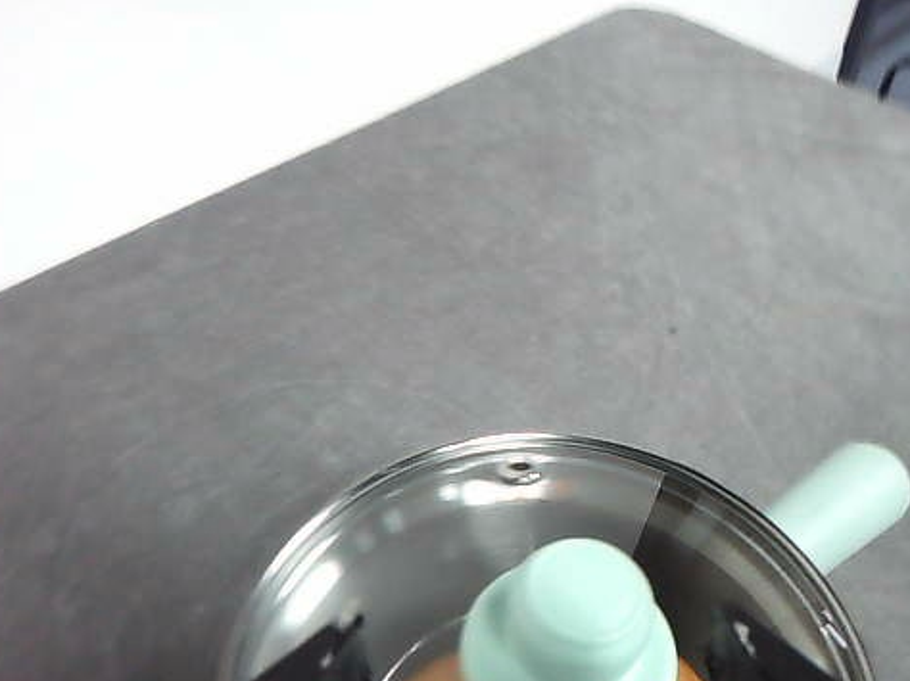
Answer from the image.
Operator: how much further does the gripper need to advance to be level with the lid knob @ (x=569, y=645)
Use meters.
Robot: Approximately 0.047 meters
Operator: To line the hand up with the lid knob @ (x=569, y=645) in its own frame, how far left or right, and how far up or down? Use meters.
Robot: 0.005 meters to the right; 0.034 meters down
